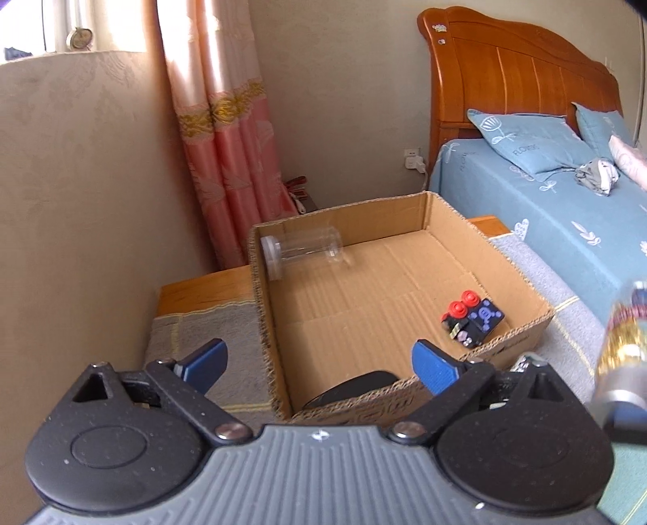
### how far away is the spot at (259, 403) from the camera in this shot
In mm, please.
about 254 mm

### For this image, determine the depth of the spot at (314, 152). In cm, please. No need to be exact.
about 124 cm

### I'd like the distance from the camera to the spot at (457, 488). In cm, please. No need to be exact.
about 4 cm

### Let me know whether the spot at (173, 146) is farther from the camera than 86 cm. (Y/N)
N

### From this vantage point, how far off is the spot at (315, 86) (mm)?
about 1060 mm

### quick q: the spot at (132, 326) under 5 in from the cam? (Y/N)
N

